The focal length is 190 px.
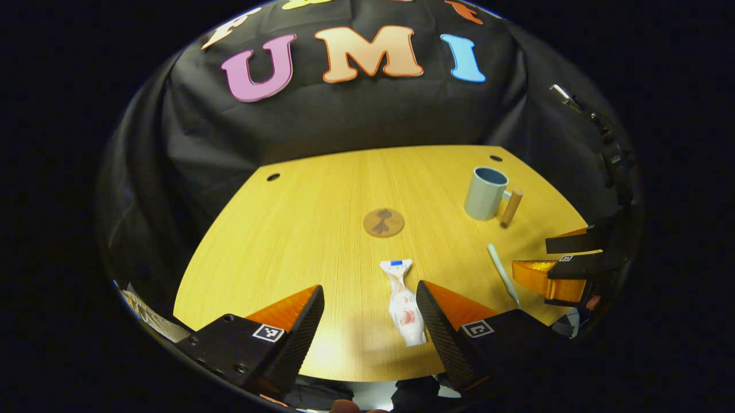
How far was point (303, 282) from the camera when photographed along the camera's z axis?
0.849ft

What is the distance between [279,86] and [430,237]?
0.663 metres

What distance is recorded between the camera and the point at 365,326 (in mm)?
196

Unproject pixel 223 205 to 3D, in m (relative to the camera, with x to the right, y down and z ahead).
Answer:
(-0.678, -0.030, 0.673)

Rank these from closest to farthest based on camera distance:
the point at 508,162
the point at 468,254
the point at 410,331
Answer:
the point at 410,331, the point at 468,254, the point at 508,162

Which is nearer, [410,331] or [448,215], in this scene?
[410,331]

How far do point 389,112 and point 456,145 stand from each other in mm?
313

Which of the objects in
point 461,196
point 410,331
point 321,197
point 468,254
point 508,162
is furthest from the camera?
point 508,162

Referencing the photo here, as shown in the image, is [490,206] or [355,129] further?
[355,129]

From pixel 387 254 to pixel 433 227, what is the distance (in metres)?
0.108

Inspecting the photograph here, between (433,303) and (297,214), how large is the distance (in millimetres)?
367

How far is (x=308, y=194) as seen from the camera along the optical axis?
46.3cm

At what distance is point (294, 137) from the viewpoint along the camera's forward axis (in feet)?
1.915

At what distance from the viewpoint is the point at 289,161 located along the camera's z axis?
65.1 cm

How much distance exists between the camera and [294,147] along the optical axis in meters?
0.612

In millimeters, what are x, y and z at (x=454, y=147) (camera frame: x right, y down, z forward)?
(348, -291, 636)

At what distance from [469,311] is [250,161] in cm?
79.5

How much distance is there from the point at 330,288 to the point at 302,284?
4.7cm

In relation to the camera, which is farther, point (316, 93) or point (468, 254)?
point (316, 93)

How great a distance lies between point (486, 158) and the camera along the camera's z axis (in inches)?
22.12

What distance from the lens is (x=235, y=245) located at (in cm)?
32.6

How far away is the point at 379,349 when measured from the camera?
167mm

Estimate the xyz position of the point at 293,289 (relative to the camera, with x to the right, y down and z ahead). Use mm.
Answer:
(-116, 140, 247)
